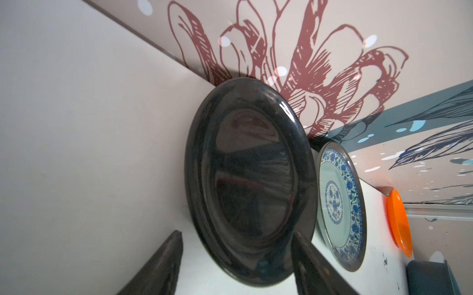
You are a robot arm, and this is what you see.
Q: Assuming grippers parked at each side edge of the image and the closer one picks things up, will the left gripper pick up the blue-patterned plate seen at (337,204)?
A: No.
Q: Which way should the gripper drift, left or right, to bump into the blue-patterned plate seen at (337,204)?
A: Right.
